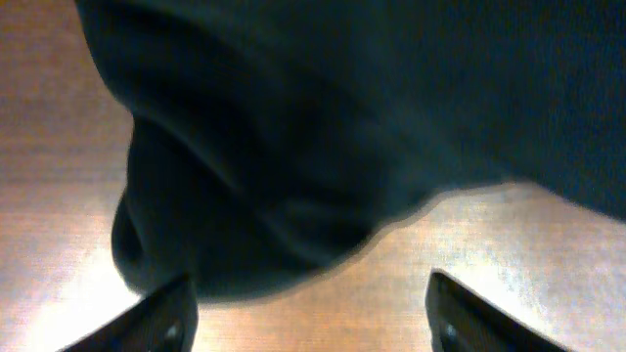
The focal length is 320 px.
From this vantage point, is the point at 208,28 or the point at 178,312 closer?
the point at 178,312

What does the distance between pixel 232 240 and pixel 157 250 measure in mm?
31

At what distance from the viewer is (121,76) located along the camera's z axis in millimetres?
116

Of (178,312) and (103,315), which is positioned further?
(103,315)

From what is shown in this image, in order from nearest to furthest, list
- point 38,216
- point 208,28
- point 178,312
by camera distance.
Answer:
point 178,312
point 208,28
point 38,216

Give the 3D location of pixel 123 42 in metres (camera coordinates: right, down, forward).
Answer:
(-0.069, -0.048, 0.113)

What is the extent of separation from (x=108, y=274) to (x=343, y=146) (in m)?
0.118

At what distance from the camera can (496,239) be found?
13.2 centimetres

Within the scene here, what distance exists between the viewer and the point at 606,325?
0.142 metres

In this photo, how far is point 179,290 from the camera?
0.283 ft

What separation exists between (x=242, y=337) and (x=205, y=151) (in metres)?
0.089

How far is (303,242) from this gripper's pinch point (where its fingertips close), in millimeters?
38

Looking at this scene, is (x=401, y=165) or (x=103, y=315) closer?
(x=401, y=165)

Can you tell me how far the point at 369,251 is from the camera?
135mm

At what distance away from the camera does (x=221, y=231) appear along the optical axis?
0.132m

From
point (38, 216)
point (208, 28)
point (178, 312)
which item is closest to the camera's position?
point (178, 312)

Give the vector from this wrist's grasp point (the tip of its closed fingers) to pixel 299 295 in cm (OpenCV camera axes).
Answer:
(-0.5, 1.9, 4.6)

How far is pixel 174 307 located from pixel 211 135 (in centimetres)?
6.4

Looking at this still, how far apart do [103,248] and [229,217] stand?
0.059 metres

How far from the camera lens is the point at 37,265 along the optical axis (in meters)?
0.140

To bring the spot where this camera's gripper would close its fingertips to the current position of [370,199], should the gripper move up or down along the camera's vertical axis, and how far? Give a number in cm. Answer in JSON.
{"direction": "up", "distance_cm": 2.4}

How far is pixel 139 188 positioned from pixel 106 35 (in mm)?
57

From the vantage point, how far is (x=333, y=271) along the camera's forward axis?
0.138 meters

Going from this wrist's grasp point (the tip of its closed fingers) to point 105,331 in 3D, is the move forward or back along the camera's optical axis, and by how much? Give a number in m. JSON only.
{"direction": "back", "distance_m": 0.034}

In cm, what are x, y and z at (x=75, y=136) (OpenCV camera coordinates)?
(-9.5, -1.6, 12.5)

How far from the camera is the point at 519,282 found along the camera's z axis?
137 mm

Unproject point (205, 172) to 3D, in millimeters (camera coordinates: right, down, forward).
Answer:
(-43, -2, 126)
